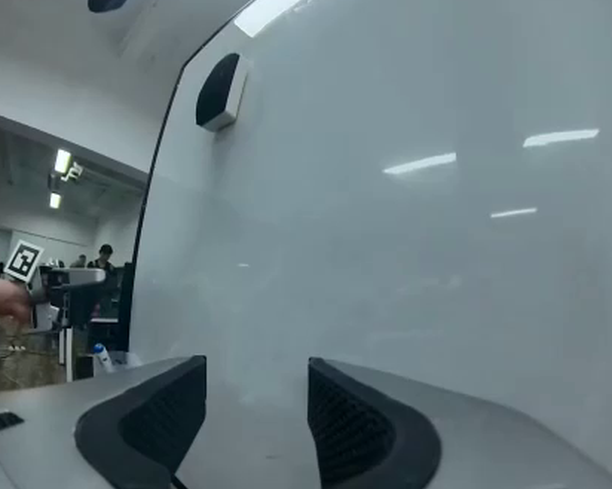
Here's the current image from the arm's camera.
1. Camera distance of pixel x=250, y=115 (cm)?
24.8
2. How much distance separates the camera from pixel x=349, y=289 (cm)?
15.0
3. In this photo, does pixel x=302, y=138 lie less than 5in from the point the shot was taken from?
No.
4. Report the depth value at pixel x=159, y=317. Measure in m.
0.270
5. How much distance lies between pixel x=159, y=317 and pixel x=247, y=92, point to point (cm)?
33.9
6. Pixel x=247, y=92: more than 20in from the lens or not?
No.
